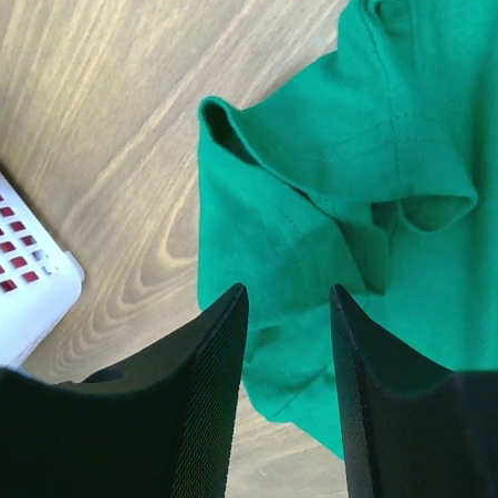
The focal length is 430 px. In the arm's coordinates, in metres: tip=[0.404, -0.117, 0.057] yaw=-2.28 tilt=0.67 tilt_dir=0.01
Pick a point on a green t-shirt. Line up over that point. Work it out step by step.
Green t-shirt: pixel (453, 168)
Spot straight below the gripper: (306, 274)
Offset right in the picture ≈ 0.049 m
Offset up in the picture ≈ 0.047 m
Picture right, in the arm's axes = (cos(yaw), sin(yaw)) = (cos(-2.28), sin(-2.28)) = (-0.651, -0.759)
Picture up, in the arm's axes = (-sin(yaw), cos(yaw)) = (0.759, -0.651)
Move = offset right × picture right + offset up × picture up = 0.049 × (-0.651, -0.759) + 0.047 × (0.759, -0.651) = (0.004, -0.068) m
Goal = tip + move = (0.404, -0.117) + (0.004, -0.068) = (0.408, -0.185) m
Distance to move = √(0.004² + (-0.068)²) = 0.068 m
Lined up already (within 0.02 m)? 0.068 ≥ 0.02, so no
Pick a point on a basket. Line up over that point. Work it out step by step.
Basket: pixel (12, 282)
Spot straight below the gripper: (306, 274)
Offset right in the picture ≈ -0.166 m
Offset up in the picture ≈ -0.035 m
Picture right, in the arm's axes = (cos(yaw), sin(yaw)) = (cos(-2.28), sin(-2.28)) = (-0.651, -0.759)
Picture up, in the arm's axes = (-sin(yaw), cos(yaw)) = (0.759, -0.651)
Move = offset right × picture right + offset up × picture up = -0.166 × (-0.651, -0.759) + (-0.035) × (0.759, -0.651) = (0.082, 0.149) m
Goal = tip + move = (0.404, -0.117) + (0.082, 0.149) = (0.486, 0.032) m
Distance to move = √(0.082² + 0.149²) = 0.170 m
Lined up already (within 0.02 m)? 0.170 ≥ 0.02, so no
